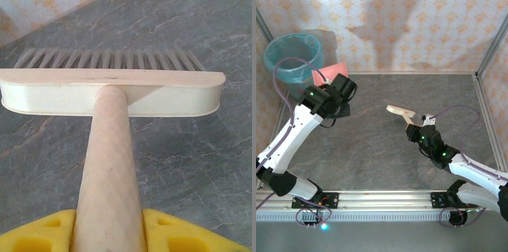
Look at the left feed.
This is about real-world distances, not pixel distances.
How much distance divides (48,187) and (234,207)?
0.209m

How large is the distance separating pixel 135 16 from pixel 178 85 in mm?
284

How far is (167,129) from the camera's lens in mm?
281

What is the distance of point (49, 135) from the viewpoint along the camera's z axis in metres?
0.370

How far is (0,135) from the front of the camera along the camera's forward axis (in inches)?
17.10

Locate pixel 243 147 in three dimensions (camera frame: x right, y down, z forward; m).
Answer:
(0.101, 0.018, 0.235)

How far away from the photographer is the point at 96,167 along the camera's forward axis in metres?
0.101

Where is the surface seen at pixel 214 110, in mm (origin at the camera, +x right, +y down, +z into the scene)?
(61, -11, 188)

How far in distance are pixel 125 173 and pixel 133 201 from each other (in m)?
0.013

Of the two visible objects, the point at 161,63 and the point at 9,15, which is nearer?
the point at 161,63

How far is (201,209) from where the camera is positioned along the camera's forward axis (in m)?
0.225

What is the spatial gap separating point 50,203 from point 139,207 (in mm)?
245

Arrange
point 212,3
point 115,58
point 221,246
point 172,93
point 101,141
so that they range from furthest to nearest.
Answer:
1. point 212,3
2. point 115,58
3. point 172,93
4. point 101,141
5. point 221,246

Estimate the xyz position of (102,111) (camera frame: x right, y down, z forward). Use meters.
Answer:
(-0.012, -0.007, 0.139)

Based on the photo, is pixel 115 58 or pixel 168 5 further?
pixel 168 5

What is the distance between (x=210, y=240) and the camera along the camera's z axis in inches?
2.92

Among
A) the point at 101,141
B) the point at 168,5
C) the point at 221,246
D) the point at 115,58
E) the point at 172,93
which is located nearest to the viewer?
the point at 221,246

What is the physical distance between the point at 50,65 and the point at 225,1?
254 mm

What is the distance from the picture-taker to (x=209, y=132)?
257mm

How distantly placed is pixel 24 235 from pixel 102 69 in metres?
0.124

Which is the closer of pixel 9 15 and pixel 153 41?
pixel 153 41

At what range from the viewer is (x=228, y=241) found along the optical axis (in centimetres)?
7.4

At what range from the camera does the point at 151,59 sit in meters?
0.208
